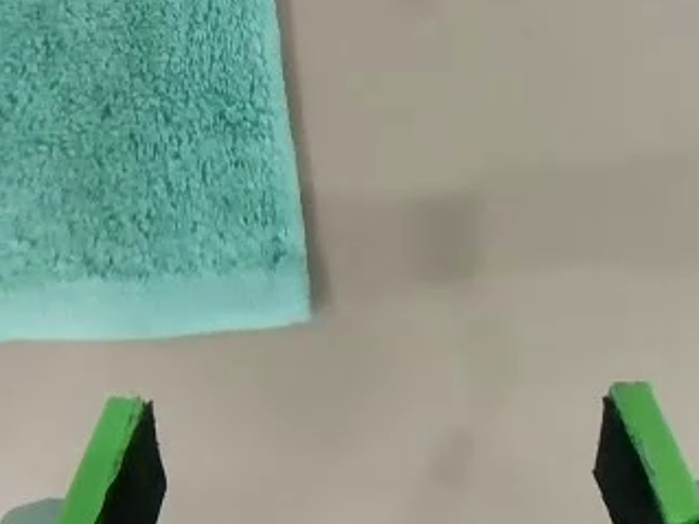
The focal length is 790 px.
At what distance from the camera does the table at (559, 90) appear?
approximately 7.6 inches

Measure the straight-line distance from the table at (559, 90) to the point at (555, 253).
approximately 1.8 inches

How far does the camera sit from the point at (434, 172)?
approximately 8.0 inches

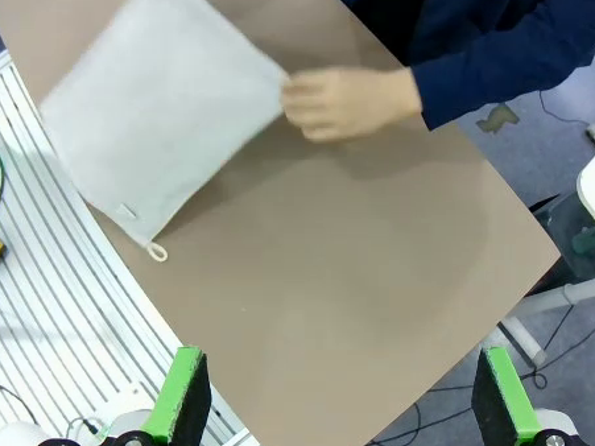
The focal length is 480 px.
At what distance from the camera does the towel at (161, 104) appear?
approximately 25.6 inches

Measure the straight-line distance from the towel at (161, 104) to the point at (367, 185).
approximately 13.7 inches

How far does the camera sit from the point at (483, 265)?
approximately 29.7 inches

